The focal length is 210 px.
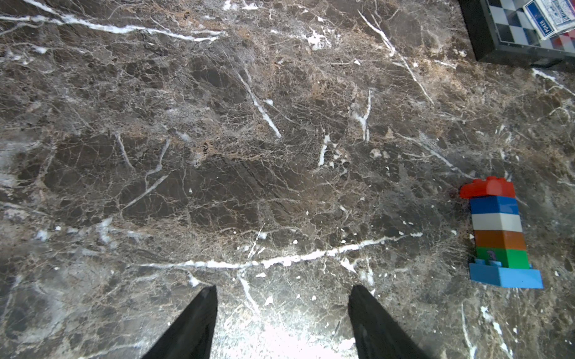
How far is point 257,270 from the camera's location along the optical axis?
0.20 metres

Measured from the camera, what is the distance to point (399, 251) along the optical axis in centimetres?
24.9

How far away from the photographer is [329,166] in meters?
0.25

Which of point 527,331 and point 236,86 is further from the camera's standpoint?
point 527,331

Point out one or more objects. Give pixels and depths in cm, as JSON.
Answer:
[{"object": "chessboard", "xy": [486, 42], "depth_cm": 34.7}]

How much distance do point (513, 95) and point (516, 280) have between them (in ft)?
0.97

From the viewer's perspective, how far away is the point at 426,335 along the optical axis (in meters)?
0.24

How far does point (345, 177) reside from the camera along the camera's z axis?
24.9 cm

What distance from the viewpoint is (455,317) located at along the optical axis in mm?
252

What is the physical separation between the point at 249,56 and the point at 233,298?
24.6 centimetres

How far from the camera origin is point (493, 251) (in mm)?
262

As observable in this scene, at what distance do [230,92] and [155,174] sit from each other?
112 millimetres

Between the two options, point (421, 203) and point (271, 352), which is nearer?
point (271, 352)

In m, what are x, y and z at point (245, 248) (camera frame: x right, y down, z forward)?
(-0.041, 0.062, 0.204)

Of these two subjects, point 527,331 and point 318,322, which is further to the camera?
point 527,331

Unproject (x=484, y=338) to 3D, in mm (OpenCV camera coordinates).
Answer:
(229, 173, 257)

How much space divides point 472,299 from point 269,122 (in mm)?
312

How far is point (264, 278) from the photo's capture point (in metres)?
0.20
